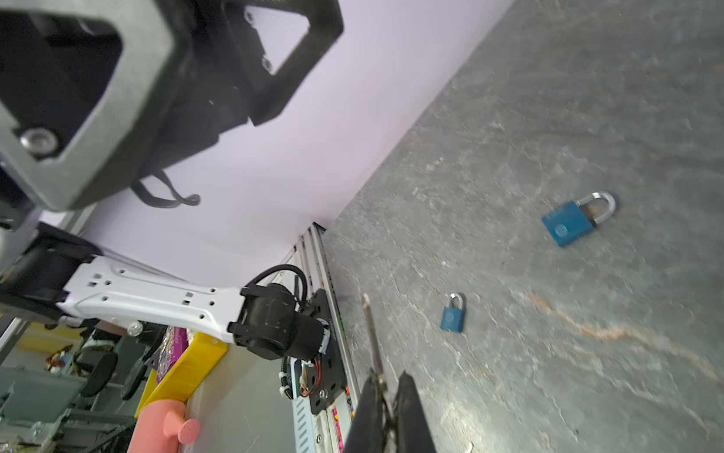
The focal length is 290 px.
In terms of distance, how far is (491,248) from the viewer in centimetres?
34.6

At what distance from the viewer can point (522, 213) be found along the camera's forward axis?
0.34 m

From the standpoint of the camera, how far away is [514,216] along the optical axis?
1.122 ft

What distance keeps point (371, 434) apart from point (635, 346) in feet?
0.84

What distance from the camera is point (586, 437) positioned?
20.9 cm

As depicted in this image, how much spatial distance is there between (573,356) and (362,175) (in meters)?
0.57

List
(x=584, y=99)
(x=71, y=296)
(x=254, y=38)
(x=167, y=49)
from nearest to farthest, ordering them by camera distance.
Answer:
(x=167, y=49)
(x=254, y=38)
(x=584, y=99)
(x=71, y=296)

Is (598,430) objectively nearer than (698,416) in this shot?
No

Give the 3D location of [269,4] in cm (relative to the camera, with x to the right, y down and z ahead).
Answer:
(-3.9, -8.9, 12.9)

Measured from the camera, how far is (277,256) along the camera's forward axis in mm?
793

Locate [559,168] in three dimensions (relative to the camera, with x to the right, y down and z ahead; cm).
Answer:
(23.3, -6.4, 32.6)

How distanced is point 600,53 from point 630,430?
400 mm

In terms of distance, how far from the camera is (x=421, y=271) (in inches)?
16.36

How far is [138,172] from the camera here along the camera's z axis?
0.11 meters

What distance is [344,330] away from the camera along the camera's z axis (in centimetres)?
47.9

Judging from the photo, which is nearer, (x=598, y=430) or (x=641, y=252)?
(x=598, y=430)

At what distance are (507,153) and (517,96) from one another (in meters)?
0.10

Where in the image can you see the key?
(371, 332)
